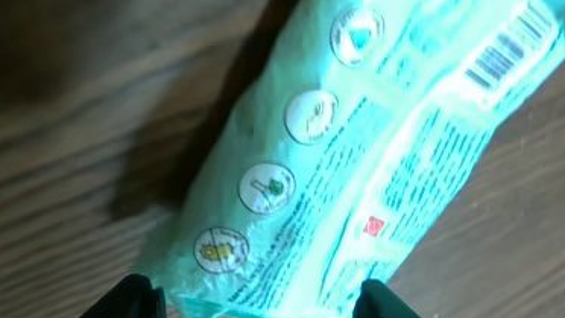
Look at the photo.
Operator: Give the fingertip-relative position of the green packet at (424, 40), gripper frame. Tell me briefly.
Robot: Roughly 0.040m to the right, 0.040m up and 0.041m forward.
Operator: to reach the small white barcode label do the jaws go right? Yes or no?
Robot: yes
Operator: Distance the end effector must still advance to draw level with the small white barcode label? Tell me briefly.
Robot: 0.049m along the approach axis.
